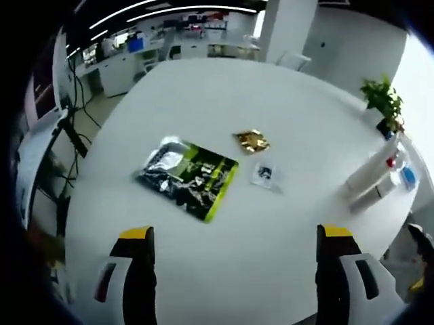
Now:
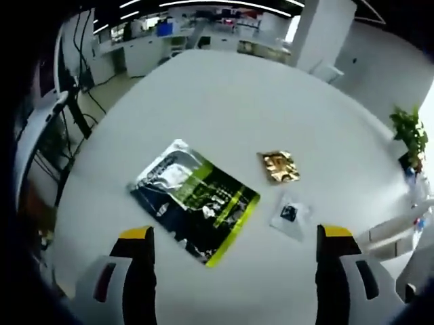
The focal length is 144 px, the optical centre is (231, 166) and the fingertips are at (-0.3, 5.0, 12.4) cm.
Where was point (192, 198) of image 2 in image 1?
[186, 172]
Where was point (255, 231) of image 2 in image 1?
[239, 188]
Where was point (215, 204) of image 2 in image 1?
[204, 173]
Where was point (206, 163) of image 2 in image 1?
[193, 147]
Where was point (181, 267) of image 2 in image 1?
[182, 226]
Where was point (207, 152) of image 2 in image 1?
[192, 139]
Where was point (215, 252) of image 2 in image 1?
[209, 208]
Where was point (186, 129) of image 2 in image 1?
[173, 126]
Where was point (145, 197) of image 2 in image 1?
[149, 179]
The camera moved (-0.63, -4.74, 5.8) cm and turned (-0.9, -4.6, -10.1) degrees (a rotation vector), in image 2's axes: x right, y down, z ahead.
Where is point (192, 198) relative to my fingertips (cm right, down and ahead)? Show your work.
Same point in image 1: (186, 172)
Lens distortion: small
Corrected for the turn = (186, 172) rotated by (0.9, 4.6, 10.1) degrees = (198, 163)
Disparity in y = 163 - 198 = -35 px
Pixels from centre = 163 - 166 = -3 px
Depth = (focal length × move down - pixels from centre × move ahead) / disparity = (144 × (-4.74) - (-3) × 5.8) / (-35) = (-682.56 - (-17.4)) / (-35) = -665.16 / (-35) = 19.0 cm
Right of the camera ≈ -5.4 cm
Down from the camera ≈ 4.5 cm
Offset = (right, down, depth) - fingertips = (-5.4, 4.5, 19.0) - (-0.3, 5.0, 12.4) = (-5.1, -0.5, 6.6) cm
If I closed now, would that point be between the fingertips? no
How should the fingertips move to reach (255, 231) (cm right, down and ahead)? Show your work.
Same point in image 1: (239, 188)
Lens distortion: too large to triangulate
Estimated depth ≈ 17.1 cm
Right of the camera ≈ 3.1 cm
Down from the camera ≈ 8.4 cm
Offset = (right, down, depth) - fingertips = (3.1, 8.4, 17.1) - (-0.3, 5.0, 12.4) = (3.4, 3.4, 4.7) cm
If I closed now, would that point be between the fingertips? no
